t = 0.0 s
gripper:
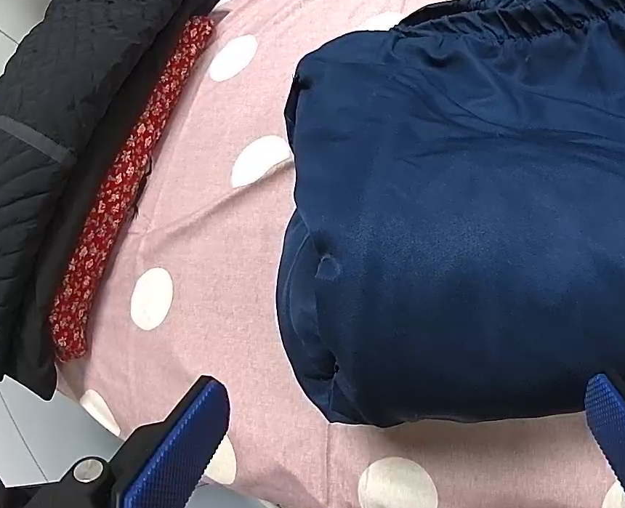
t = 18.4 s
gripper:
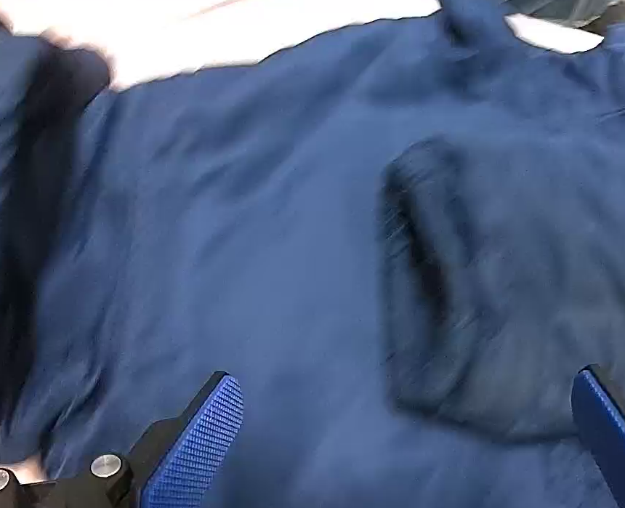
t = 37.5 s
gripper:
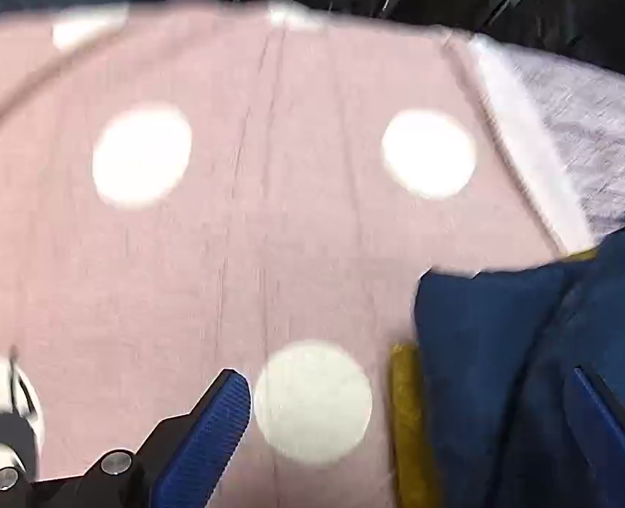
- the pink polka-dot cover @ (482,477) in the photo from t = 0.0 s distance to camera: 28.6 cm
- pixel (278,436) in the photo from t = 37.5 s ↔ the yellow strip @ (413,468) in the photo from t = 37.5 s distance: 6.3 cm
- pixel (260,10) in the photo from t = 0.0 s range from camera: 55.2 cm
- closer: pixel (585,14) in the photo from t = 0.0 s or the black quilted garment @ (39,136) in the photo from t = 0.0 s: Pixel (585,14) in the photo from t = 0.0 s
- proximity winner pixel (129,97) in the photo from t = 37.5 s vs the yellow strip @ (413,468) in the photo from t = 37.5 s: The yellow strip @ (413,468) in the photo from t = 37.5 s
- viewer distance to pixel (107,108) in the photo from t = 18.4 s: 24.3 cm
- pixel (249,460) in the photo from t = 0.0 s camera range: 38.5 cm
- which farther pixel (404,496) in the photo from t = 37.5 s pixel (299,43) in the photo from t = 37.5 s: Pixel (299,43) in the photo from t = 37.5 s
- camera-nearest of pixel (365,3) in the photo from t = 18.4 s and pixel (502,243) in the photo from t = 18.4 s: Pixel (502,243) in the photo from t = 18.4 s
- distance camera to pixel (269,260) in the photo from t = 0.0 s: 42.6 cm
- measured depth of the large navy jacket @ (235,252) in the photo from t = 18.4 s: 22.0 cm
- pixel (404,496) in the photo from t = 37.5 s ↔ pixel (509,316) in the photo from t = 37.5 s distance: 9.6 cm
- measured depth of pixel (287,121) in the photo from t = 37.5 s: 28.6 cm
